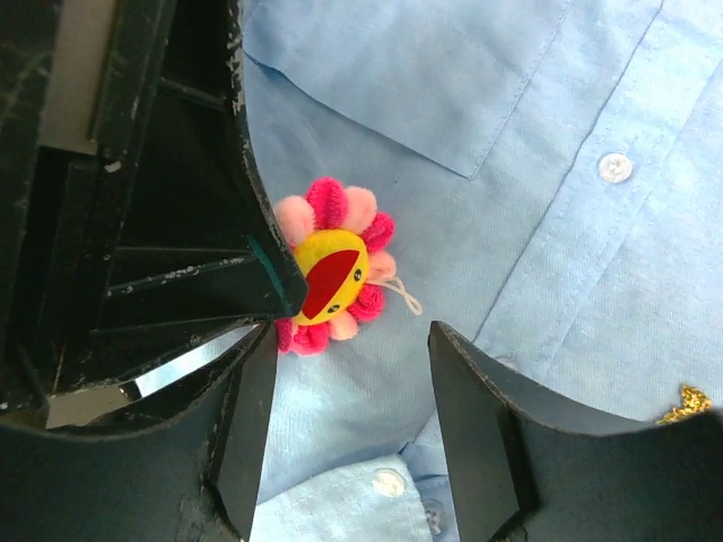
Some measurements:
Prompt: How far apart are the jaw tips and the garment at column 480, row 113 in cm?
Response: ~10.1 cm.

Prompt: Say how far the tool tip is from the pocket. Use cm.
Response: ~11.1 cm.

